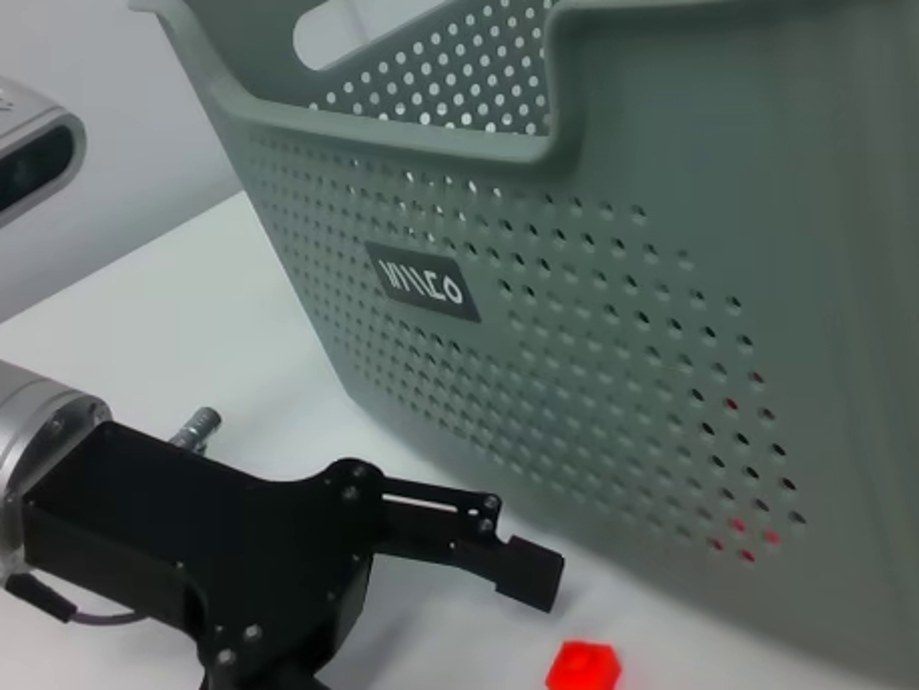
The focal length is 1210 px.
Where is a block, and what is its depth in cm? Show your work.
Pixel: (584, 672)
Edge pixels: (549, 671), (619, 680)
Span in pixels = √((619 - 549)² + (680 - 671)²) = 71 px
Real span ≈ 2.1 cm
Distance from the camera = focal length · real span / span in pixels = 1210 · 2.1 / 71 = 35.8 cm
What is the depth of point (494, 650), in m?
0.375
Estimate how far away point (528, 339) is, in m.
0.337
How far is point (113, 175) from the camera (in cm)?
85.3
